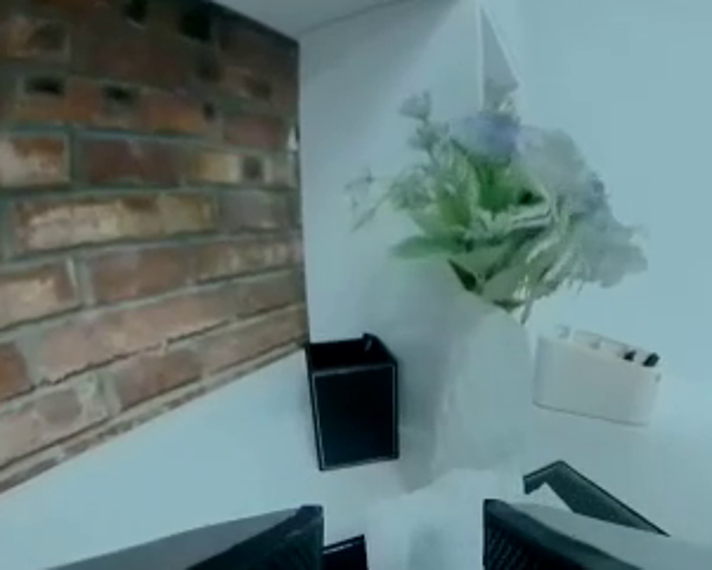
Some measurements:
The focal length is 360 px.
How far from the camera would you say the spot at [140, 438] is (centimetres)? Tell me briefly.
Roughly 32.7 centimeters from the viewpoint.

Estimate how far from the lens the spot at [592, 31] is. I need it in centimetres. Answer in a sentence.
It's roughly 57.1 centimeters from the lens.

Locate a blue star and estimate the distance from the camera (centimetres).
No blue star in view, so I can't say.

